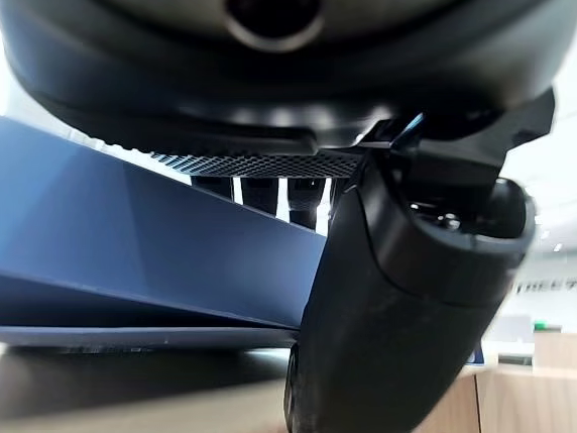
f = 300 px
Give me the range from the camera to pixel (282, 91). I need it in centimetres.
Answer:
~4.9 centimetres
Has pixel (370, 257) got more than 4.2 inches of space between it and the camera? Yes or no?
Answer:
no
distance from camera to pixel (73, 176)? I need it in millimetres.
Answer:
~82 millimetres
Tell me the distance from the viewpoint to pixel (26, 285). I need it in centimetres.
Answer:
~7.6 centimetres
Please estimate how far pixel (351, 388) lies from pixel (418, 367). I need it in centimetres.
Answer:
~1.7 centimetres
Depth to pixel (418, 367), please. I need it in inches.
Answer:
~2.6 inches
